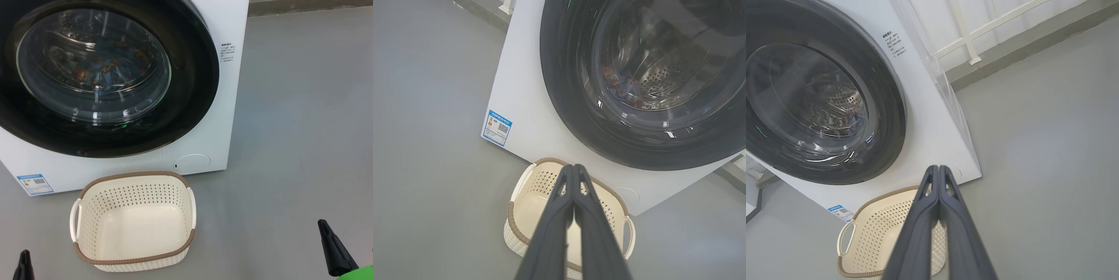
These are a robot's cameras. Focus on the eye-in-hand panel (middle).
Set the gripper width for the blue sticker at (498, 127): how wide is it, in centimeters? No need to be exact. Close to 7 cm.
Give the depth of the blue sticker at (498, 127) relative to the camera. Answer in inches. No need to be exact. Around 21 in.
